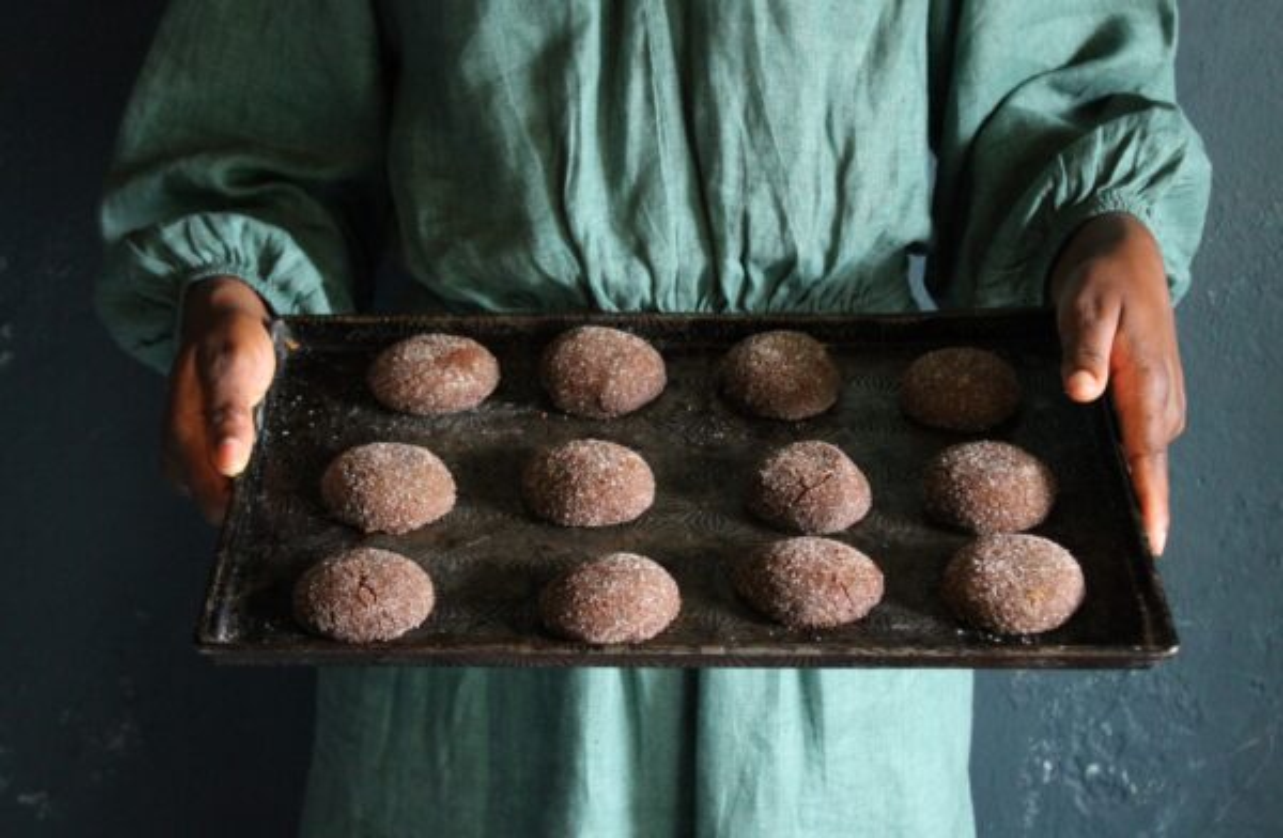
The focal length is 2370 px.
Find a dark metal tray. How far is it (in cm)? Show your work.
Pixel: (685, 507)
Edges: (240, 499), (1130, 507)
Span in pixels = √((1130 - 240)² + (507 - 499)²) = 890 px
True span ≈ 39.0 cm
Distance from the camera = focal length · true span / span in pixels = 2370 · 39.0 / 890 = 103.9 cm
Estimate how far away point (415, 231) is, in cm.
109.4
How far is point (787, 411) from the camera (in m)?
1.070
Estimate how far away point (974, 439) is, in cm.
107.0
